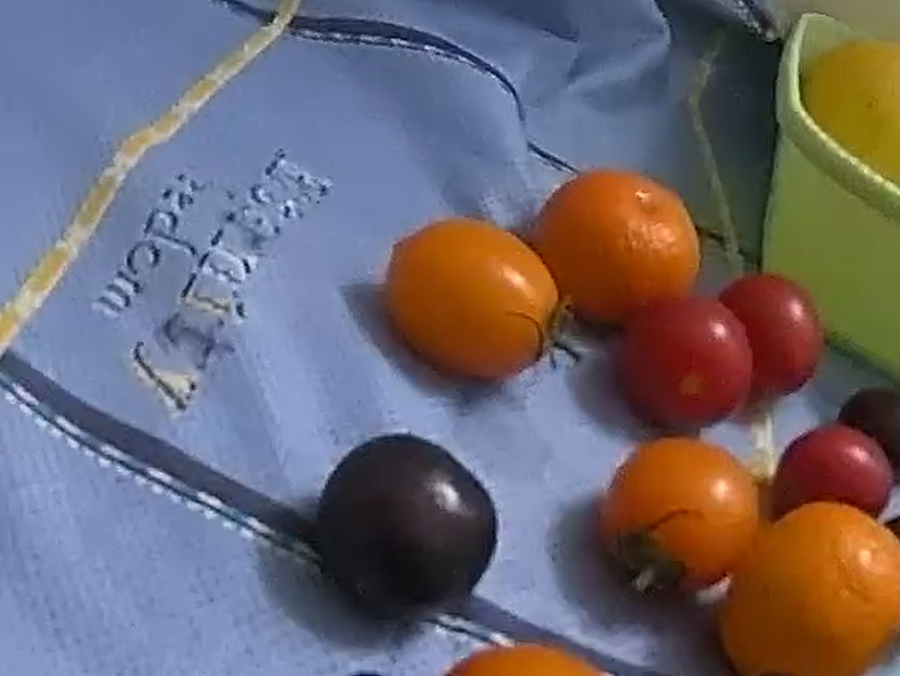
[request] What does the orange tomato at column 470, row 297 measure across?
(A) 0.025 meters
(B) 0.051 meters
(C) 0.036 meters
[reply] C
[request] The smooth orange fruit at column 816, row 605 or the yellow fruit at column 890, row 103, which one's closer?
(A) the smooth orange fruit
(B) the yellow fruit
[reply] A
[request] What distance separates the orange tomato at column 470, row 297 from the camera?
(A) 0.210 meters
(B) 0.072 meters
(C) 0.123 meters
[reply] A
